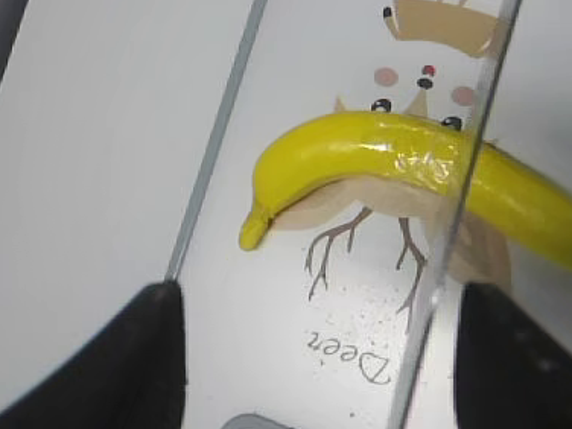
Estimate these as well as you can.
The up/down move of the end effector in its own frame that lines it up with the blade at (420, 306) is 139 millimeters down.
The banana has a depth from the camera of 357 millimeters.
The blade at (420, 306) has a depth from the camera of 378 millimeters.
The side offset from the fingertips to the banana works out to 43 millimeters right.
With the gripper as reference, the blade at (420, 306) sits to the right.
